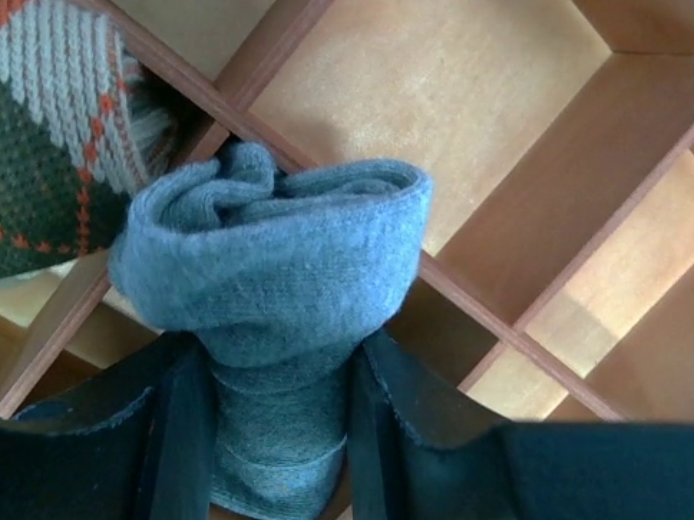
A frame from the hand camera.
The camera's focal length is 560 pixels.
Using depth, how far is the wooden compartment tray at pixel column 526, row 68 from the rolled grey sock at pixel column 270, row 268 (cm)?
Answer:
10.4 cm.
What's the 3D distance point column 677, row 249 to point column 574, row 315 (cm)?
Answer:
4.2 cm.
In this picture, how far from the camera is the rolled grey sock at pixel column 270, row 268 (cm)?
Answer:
9.3 cm.
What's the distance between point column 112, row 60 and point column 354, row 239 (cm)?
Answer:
5.1 cm.
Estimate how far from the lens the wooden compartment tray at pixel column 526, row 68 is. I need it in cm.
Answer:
15.6 cm.
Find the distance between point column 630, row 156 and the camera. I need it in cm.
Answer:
13.9 cm.
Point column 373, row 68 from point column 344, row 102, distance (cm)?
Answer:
1.1 cm.
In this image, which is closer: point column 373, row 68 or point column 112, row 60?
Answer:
Point column 112, row 60.
